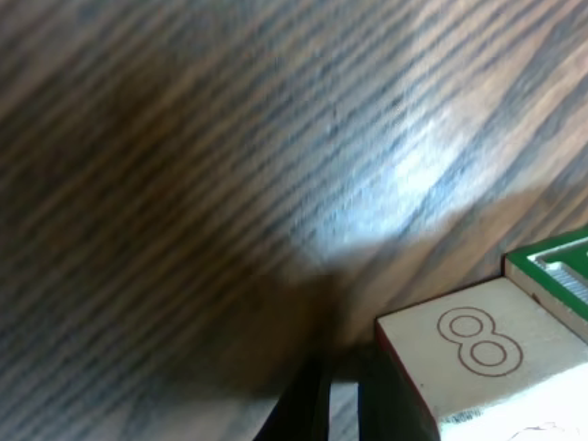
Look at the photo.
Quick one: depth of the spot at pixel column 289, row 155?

0.076 meters

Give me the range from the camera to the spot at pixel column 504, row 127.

0.081 meters

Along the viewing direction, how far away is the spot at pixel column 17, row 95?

0.065 meters

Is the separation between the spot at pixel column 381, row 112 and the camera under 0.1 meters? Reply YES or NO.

YES

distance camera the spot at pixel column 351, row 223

0.083 meters

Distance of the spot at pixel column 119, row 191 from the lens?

0.073 meters

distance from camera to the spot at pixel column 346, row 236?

0.084 meters

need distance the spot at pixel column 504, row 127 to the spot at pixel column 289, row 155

0.042 meters

